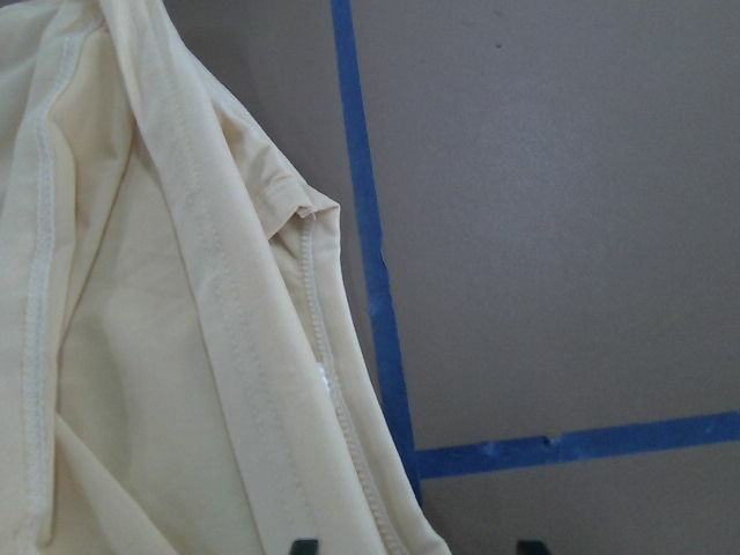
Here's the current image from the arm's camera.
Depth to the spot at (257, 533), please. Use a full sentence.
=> The distance between the lens and the spot at (257, 533) is 0.184 meters.
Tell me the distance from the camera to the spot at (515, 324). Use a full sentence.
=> The camera sees the spot at (515, 324) at a depth of 0.207 meters.
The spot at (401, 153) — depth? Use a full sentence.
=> The camera is separated from the spot at (401, 153) by 0.240 meters.
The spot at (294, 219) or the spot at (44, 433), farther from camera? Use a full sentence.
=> Comparing how far the spot at (294, 219) and the spot at (44, 433) are from the camera, the farther is the spot at (294, 219).
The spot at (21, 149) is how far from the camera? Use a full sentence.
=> The distance from the camera to the spot at (21, 149) comes out to 0.223 meters.
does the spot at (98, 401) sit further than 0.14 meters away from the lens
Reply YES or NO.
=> YES
